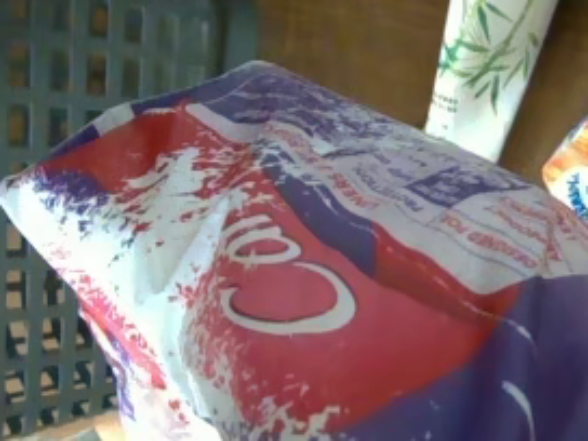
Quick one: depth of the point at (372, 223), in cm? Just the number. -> 10.0
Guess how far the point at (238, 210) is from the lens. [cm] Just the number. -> 10.7
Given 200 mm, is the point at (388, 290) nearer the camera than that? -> Yes.
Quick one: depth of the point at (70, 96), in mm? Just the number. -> 486
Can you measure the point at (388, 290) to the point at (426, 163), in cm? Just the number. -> 3.4
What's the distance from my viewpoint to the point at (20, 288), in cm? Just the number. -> 49.8
